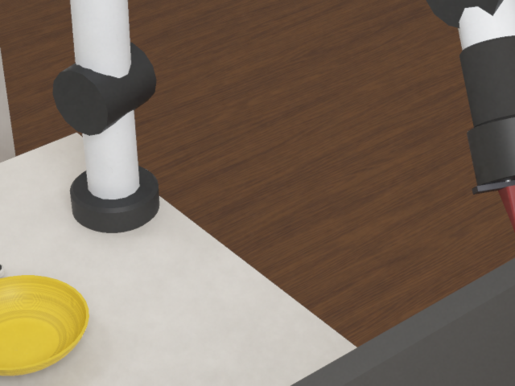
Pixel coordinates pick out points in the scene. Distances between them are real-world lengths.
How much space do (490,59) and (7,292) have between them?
0.554 m

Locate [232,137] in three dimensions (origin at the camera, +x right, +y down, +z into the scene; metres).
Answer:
(-0.065, -0.142, 3.319)

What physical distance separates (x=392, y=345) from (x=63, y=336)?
584 mm

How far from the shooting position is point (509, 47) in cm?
118.1

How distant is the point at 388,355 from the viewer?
0.799 m

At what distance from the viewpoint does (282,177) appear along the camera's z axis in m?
3.167

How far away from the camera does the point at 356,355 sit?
0.799 meters

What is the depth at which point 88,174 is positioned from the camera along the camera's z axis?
146.7 centimetres

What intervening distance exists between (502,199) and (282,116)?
2220 mm

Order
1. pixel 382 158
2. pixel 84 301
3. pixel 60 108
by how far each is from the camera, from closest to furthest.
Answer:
pixel 84 301 < pixel 60 108 < pixel 382 158

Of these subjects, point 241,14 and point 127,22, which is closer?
point 127,22

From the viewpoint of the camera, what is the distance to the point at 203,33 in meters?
3.798

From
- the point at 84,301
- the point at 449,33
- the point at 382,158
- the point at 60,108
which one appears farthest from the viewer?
the point at 449,33

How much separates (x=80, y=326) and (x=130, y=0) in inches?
109.69

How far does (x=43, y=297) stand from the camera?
4.429 ft

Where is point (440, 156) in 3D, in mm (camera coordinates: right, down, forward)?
(460, -92, 3236)

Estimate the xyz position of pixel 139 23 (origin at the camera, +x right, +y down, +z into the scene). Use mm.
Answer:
(-353, -507, 3854)

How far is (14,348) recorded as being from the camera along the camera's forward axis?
130.5 cm

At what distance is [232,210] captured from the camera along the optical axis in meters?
3.054

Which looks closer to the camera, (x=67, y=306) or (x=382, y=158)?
(x=67, y=306)

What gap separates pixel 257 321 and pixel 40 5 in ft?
9.182

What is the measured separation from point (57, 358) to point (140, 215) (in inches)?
10.32

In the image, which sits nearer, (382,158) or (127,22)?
(127,22)
